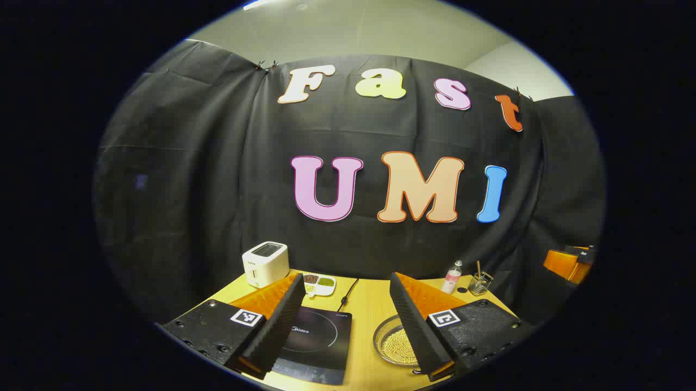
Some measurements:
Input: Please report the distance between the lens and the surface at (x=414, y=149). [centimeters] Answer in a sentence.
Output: Along the camera's viewing axis, the surface at (x=414, y=149) is 61.4 centimeters out.
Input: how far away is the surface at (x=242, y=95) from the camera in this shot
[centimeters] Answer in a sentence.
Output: Measured from the camera, the surface at (x=242, y=95) is 61.8 centimeters away.
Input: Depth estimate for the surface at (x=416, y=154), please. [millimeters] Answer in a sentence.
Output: The depth of the surface at (x=416, y=154) is 614 millimeters.
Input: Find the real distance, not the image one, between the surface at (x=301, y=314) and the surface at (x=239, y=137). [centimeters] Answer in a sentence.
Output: The surface at (x=301, y=314) and the surface at (x=239, y=137) sit about 88.0 centimeters from each other.
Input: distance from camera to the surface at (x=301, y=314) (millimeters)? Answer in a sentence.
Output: The camera is separated from the surface at (x=301, y=314) by 385 millimeters.
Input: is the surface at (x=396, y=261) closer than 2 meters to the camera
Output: Yep
